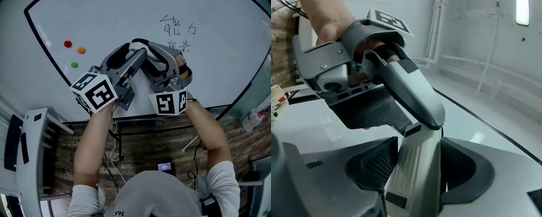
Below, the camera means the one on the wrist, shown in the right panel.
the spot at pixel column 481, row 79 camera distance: 110.1 centimetres
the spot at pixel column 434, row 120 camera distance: 10.1 centimetres
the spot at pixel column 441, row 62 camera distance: 225.1 centimetres
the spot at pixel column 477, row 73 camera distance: 141.6 centimetres
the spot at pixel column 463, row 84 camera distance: 182.0 centimetres
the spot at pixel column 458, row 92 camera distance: 147.0 centimetres
